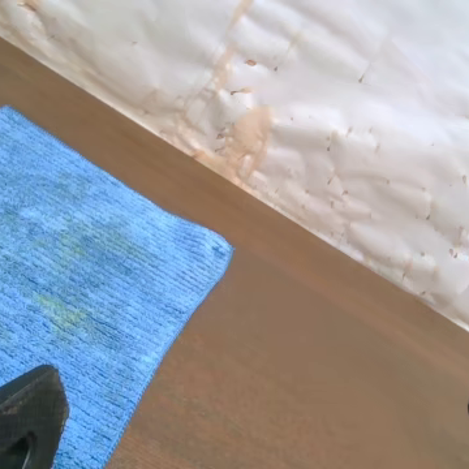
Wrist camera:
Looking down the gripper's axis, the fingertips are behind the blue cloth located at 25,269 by 19 cm.
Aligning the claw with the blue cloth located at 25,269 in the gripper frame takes 19 cm to the left and 9 cm down.
